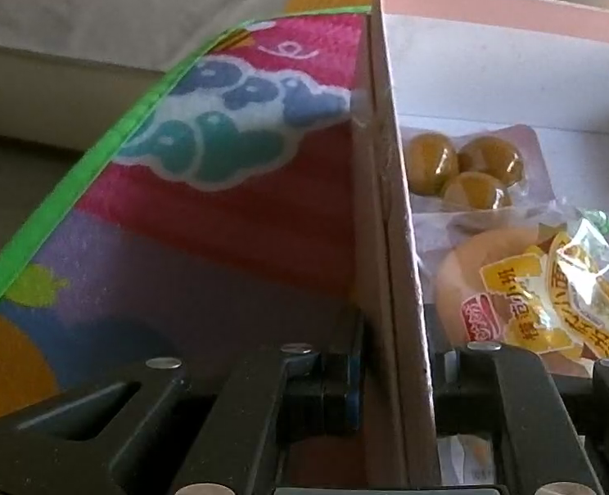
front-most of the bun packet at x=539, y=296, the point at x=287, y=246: the bun packet at x=539, y=296
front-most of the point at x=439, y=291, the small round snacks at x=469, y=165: the point at x=439, y=291
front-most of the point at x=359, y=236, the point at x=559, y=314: the point at x=559, y=314
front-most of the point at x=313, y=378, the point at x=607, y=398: the point at x=607, y=398
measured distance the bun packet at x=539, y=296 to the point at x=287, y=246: 9 centimeters
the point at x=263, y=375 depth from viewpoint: 9 centimeters
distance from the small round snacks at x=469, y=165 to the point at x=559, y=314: 9 centimeters
